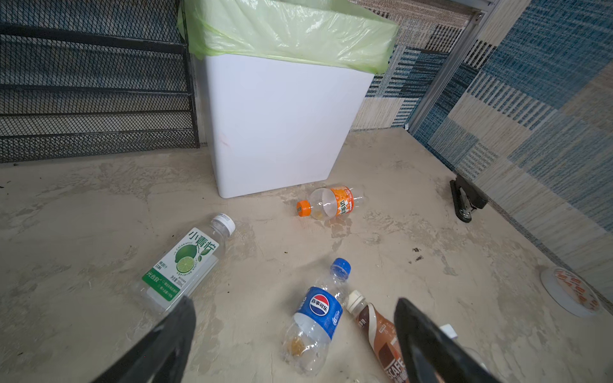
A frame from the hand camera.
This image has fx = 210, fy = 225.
Prompt: How far is the bin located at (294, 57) laterally from where the fingertips are, in millimeters? Use signs: + is left.
Response: -4

Prompt: In the gripper's own frame, what's the up/down move from the current aim to the bin, in millimeters? Use signs: + is down.
Response: -102

Prompt: Along the tool's pointing axis, how far past the tip is the bin, in millimeters?
Response: 268

